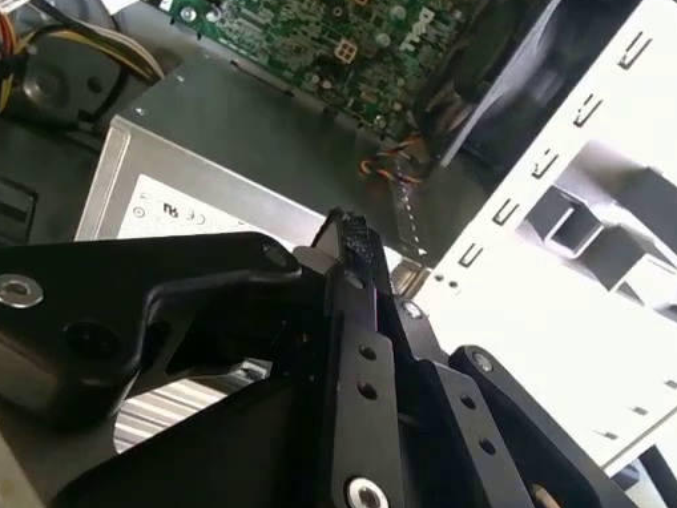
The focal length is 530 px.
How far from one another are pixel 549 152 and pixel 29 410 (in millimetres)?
179

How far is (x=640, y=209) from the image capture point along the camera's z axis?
0.36 m

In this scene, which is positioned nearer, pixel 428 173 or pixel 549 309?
pixel 428 173

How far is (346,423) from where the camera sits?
7.2 centimetres

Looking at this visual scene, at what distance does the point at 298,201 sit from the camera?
219 millimetres

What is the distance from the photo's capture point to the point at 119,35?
1.041 feet

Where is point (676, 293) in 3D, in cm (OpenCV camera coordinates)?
(27.1, 3.2, 42.1)

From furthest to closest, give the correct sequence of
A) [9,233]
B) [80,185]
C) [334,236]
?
[80,185] > [9,233] > [334,236]

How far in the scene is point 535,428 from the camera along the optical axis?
0.10 m

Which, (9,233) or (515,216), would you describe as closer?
(515,216)

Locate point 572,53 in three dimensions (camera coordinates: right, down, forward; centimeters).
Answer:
(8.2, -7.1, 18.7)

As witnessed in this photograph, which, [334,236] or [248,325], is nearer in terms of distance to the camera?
[248,325]

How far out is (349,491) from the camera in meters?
0.06

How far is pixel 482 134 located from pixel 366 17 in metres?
0.15

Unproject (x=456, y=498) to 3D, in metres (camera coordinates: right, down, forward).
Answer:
(0.017, 0.034, 0.073)

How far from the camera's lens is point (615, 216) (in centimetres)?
38.7

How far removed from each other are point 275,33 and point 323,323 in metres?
0.27

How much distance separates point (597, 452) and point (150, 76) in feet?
1.75

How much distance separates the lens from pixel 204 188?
0.701ft

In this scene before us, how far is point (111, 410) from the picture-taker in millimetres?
68

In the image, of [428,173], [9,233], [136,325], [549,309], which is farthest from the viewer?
[549,309]

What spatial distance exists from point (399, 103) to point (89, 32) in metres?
0.20

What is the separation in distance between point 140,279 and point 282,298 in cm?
3.2
